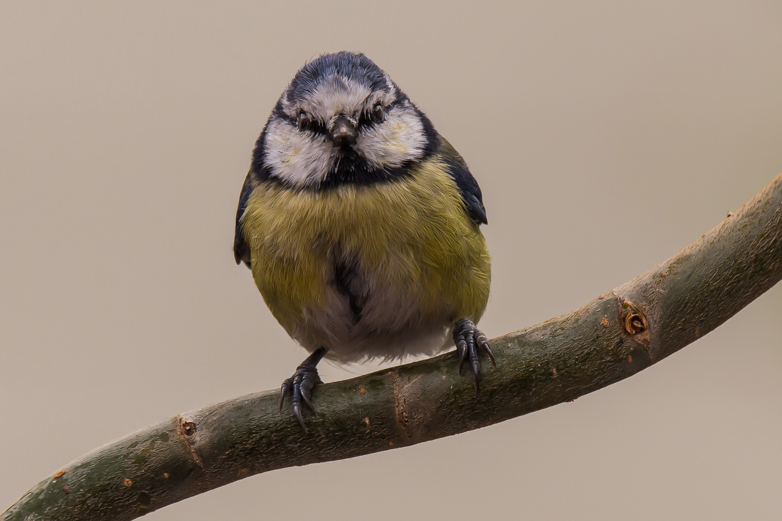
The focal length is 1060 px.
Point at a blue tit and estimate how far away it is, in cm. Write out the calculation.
Position in the image: (362, 226)
Edge pixels: (318, 58), (399, 358)
Size in the image = sqrt((399 - 318)^2 + (358 - 58)^2) = 311 px
Real size: about 7.2 cm
Depth = focal length * real size / size in the image = 1060 * 7.2 / 311 = 24.5 cm
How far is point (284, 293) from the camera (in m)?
0.25
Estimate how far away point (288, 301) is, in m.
0.25
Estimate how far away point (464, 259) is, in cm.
24.8
